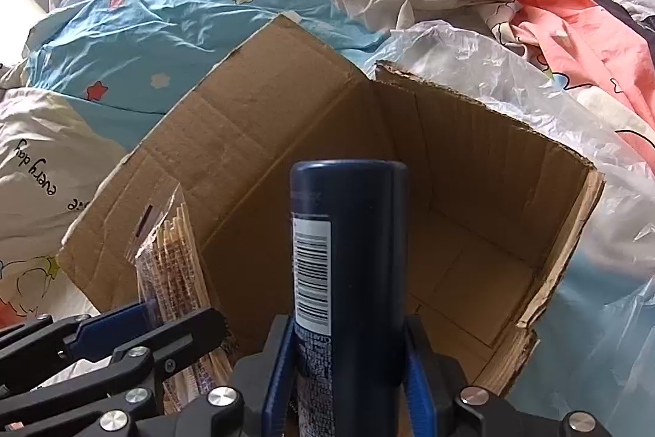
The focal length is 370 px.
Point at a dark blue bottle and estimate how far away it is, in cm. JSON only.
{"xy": [349, 206], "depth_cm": 9.3}
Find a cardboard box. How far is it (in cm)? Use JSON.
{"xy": [502, 200], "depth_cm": 26.3}
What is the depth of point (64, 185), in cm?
43.2
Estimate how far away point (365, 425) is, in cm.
9.7
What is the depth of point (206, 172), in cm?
21.2
